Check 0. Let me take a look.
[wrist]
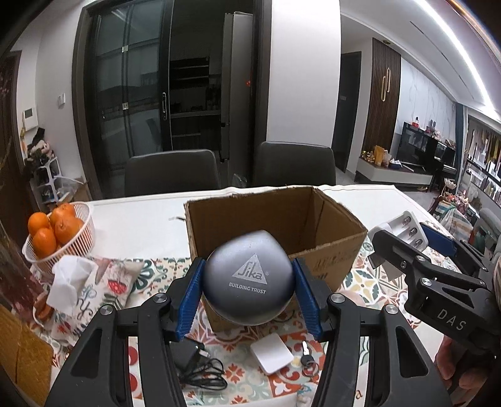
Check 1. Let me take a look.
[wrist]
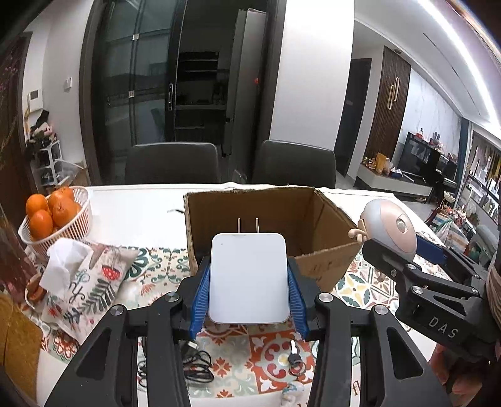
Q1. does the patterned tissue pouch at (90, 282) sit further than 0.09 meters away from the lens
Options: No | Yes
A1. Yes

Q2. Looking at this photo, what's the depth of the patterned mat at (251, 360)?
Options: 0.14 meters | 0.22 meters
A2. 0.22 meters

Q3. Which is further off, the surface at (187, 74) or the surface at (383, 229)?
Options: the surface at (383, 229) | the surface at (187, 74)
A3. the surface at (187, 74)

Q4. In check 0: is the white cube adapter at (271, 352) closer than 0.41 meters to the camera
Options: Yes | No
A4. Yes

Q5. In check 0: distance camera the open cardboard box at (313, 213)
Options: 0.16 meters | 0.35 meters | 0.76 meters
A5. 0.35 meters

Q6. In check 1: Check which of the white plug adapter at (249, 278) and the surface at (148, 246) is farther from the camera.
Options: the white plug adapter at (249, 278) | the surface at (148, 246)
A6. the surface at (148, 246)

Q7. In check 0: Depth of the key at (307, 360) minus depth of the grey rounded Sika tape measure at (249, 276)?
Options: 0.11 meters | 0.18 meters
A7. 0.11 meters

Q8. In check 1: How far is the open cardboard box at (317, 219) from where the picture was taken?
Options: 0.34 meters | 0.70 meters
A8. 0.34 meters

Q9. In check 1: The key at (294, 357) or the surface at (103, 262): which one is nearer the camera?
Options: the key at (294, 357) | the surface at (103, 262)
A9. the key at (294, 357)

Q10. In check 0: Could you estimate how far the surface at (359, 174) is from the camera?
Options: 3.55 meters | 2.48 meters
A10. 2.48 meters

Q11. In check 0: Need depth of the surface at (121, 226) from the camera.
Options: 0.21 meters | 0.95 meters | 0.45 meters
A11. 0.45 meters

